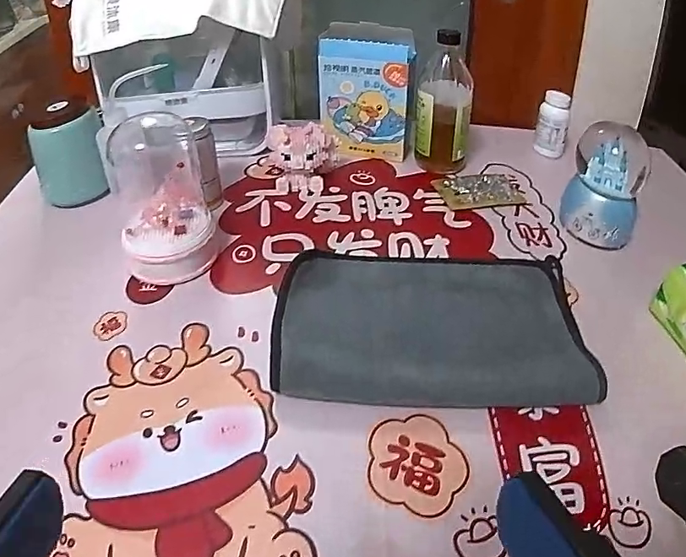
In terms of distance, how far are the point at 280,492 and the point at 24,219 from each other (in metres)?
0.54

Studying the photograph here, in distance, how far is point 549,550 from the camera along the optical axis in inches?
3.41

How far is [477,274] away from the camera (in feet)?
1.77

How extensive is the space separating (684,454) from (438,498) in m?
0.26

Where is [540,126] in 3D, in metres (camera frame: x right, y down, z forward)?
(0.313, -0.241, 0.754)

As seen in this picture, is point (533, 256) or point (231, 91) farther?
point (231, 91)

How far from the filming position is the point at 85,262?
1.827 feet

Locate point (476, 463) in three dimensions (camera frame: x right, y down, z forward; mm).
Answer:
(109, 143, 385)

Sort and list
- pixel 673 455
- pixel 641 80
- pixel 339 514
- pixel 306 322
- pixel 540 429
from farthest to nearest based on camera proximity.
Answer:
pixel 641 80 → pixel 306 322 → pixel 540 429 → pixel 339 514 → pixel 673 455

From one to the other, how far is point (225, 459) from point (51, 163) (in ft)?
1.53

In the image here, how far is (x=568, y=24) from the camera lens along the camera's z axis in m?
0.73

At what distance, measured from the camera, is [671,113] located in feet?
8.83

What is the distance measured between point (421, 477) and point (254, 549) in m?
0.14

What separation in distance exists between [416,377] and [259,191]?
355 mm

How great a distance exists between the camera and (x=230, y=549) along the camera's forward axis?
1.066ft

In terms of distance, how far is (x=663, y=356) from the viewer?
1.552 ft

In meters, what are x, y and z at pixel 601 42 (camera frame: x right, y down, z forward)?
(0.453, -0.409, 0.748)

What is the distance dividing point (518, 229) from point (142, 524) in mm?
524

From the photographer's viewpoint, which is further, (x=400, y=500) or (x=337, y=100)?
(x=337, y=100)

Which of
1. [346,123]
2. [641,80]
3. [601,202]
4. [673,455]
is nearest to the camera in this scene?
[673,455]

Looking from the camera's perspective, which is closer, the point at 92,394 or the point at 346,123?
the point at 92,394

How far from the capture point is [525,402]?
41.6 centimetres

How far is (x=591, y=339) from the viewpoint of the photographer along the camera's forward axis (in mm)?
487
